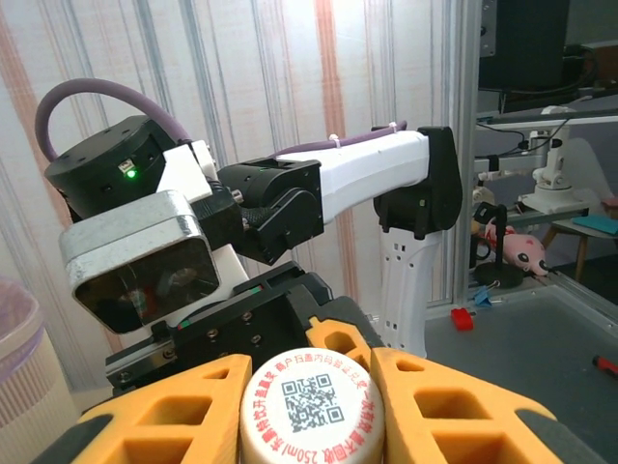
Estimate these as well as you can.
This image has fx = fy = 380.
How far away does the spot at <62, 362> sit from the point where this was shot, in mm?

Close to 799 millimetres.

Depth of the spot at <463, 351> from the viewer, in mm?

Looks like 727 millimetres.

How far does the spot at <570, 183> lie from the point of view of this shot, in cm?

Roughly 122.7 centimetres from the viewpoint.

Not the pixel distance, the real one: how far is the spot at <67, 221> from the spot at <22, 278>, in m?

I'd say 0.153 metres.

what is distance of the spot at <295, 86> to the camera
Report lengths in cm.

It's about 68.7 centimetres away.

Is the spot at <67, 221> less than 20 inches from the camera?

no

